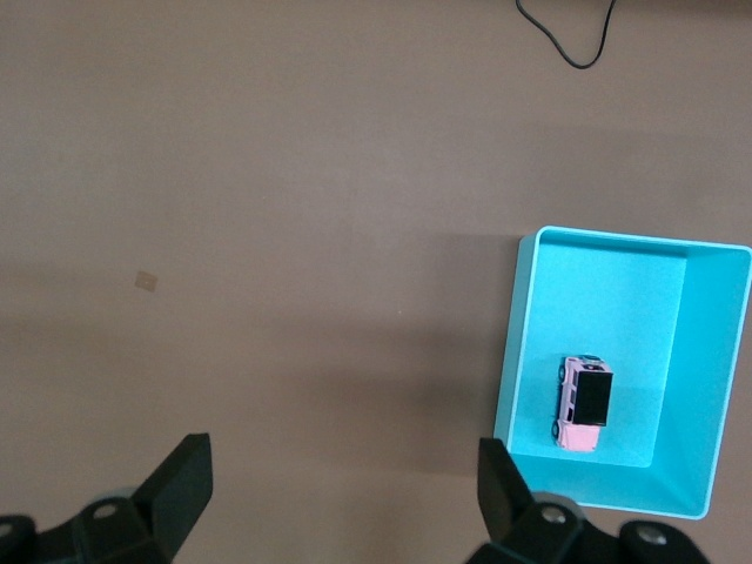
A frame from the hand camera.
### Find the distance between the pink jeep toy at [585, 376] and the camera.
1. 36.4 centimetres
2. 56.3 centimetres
2

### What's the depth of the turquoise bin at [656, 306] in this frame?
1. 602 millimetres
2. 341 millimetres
1

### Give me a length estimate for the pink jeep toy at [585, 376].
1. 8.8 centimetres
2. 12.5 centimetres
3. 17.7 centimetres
2

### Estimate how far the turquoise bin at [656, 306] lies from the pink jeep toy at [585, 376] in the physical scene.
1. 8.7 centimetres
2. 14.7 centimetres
2

